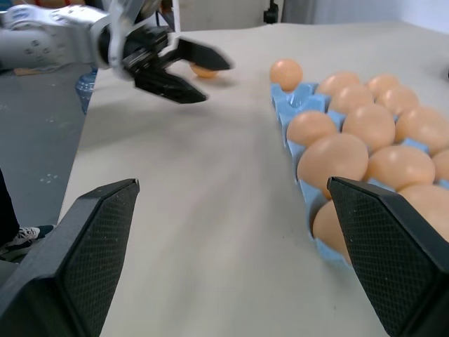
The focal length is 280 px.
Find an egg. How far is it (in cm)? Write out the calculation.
Position in the image: (339, 154)
Opposite edges: (305, 180), (364, 144)
Size in the image = sqrt((364 - 305)**2 + (180 - 144)**2) = 69 px
Actual size ~ 4.9 cm
Distance = focal length * actual size / size in the image = 280 * 4.9 / 69 = 19.9 cm
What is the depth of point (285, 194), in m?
0.22
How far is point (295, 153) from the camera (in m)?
0.22
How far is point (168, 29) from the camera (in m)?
0.31
